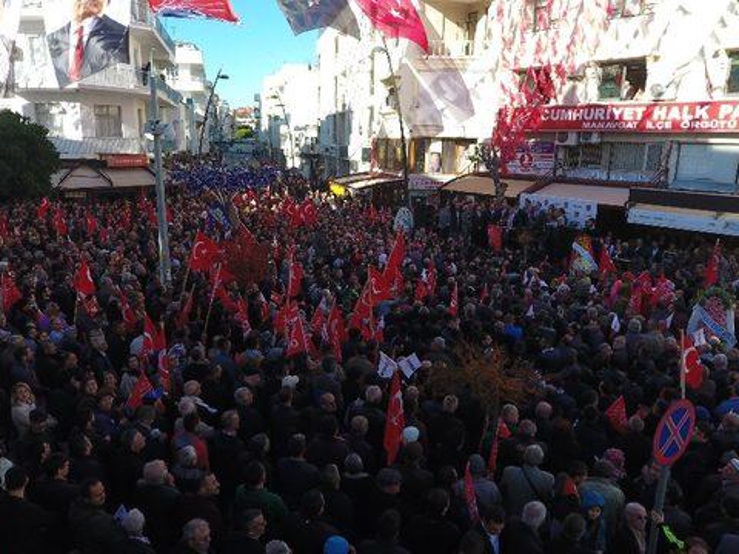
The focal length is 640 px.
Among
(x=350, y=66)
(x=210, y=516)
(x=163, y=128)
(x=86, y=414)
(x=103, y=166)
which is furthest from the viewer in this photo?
(x=350, y=66)

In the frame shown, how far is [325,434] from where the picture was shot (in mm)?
6009

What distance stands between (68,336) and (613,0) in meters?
21.7

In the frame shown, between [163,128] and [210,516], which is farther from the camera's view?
[163,128]

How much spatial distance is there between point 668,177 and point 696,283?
28.6 feet

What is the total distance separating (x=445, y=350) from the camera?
8.90m

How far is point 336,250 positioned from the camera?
52.8 feet

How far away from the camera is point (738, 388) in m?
7.52

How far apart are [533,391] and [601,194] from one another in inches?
631

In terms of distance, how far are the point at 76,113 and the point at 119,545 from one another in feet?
96.6

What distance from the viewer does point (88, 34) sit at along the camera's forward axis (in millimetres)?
16192

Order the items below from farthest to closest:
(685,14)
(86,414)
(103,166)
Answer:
1. (103,166)
2. (685,14)
3. (86,414)

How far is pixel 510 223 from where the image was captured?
2097cm

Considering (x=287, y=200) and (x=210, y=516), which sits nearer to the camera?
(x=210, y=516)

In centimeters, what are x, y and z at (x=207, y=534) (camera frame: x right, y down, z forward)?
(-110, 174, 432)

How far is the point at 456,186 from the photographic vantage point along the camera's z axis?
28283 millimetres

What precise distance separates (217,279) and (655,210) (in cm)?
1477

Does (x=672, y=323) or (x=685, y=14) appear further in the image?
(x=685, y=14)

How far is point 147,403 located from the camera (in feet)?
22.3

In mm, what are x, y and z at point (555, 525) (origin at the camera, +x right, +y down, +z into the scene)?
(1481, 1988, 5155)

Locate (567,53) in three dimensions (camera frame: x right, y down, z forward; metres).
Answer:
(7.56, -8.57, 24.67)

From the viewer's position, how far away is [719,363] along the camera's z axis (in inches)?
338

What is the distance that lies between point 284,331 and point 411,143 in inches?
961
